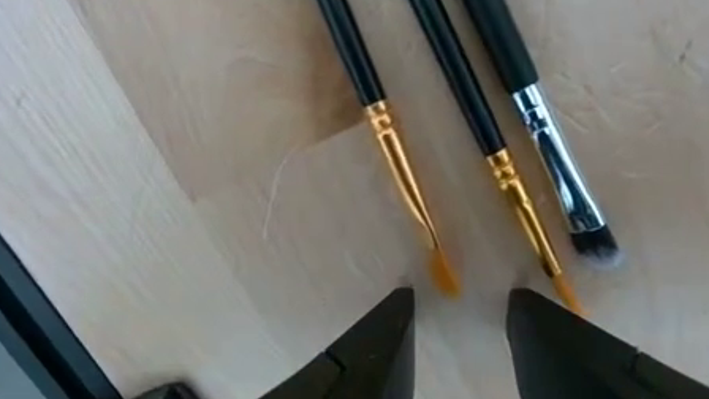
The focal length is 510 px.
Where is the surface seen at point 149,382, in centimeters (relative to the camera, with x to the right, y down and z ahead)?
(-4.4, 3.9, 11.4)

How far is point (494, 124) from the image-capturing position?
0.288 ft

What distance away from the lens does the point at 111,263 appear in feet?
0.354

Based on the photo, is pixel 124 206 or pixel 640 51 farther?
pixel 124 206

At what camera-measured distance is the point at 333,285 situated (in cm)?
10.1

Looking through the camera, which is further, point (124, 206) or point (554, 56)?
point (124, 206)

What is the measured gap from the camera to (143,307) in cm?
10.9

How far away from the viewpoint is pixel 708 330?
0.090m

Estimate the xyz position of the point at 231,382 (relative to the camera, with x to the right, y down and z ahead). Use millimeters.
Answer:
(-26, 39, 110)

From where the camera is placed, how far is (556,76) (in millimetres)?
84

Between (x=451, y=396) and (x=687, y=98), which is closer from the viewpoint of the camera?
(x=687, y=98)

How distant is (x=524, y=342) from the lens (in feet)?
0.297

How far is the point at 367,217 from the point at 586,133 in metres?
0.042

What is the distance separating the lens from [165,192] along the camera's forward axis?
0.102 meters

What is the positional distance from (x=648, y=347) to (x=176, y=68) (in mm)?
102

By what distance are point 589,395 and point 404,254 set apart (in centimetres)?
4.2

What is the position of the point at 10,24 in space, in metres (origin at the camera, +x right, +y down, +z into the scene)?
(-0.060, -0.031, 0.099)

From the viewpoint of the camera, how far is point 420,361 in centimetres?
10.2

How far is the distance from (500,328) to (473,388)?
0.015 metres

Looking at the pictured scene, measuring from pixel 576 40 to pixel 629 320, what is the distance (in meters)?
0.053
